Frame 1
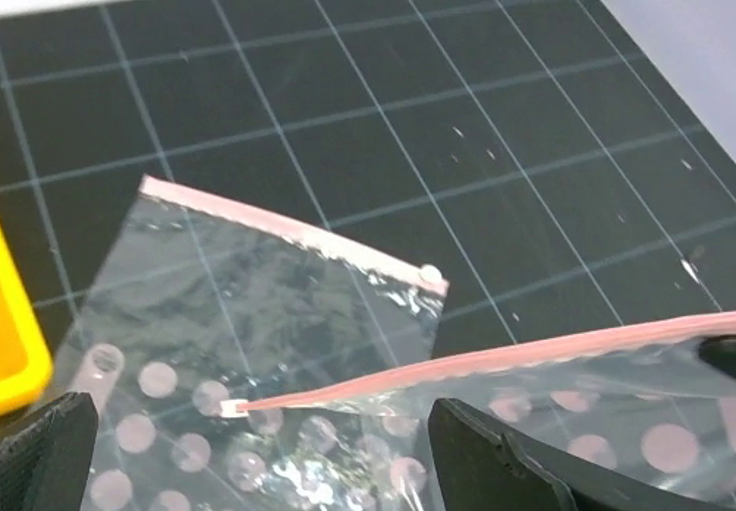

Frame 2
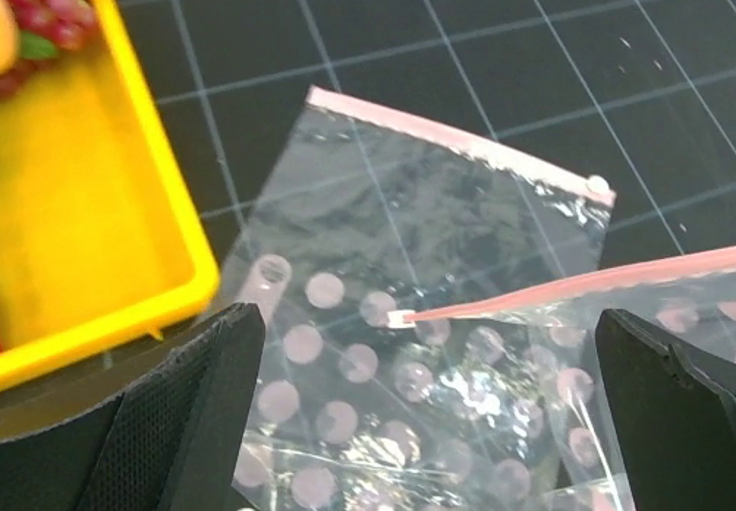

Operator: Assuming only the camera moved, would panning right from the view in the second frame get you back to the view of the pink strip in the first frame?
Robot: Yes
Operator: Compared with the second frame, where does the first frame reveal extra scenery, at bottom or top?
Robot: Top
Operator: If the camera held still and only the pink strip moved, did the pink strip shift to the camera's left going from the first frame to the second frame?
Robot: No
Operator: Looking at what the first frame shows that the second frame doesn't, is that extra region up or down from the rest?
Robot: Up
